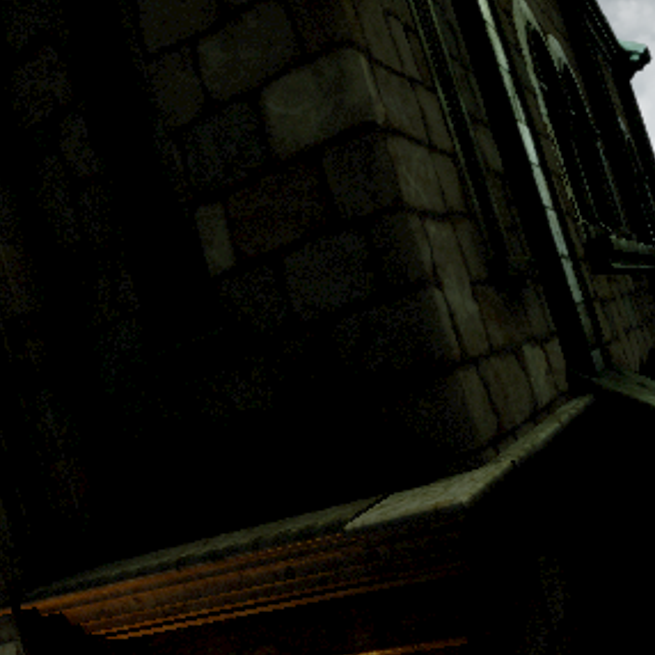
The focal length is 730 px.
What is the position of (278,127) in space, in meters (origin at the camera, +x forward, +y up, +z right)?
(2.87, 0.77, -0.16)

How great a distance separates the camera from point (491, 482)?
7.62 feet

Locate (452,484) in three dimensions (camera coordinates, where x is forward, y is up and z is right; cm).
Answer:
(242, -53, 43)

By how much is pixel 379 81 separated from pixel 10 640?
8.99ft

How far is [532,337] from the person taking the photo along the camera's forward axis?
11.7ft

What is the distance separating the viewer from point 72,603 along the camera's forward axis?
3151 mm

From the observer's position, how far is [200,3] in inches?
119

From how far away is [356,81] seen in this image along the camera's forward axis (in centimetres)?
271

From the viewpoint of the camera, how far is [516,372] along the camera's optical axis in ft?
10.5

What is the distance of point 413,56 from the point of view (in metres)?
3.33

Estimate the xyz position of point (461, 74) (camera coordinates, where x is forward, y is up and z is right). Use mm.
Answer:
(3900, 1372, 747)

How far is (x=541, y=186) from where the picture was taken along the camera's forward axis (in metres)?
4.28

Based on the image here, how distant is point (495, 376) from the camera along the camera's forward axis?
2964 mm

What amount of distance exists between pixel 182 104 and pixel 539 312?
2.01 meters

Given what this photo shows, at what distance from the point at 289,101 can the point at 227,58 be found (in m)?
0.34
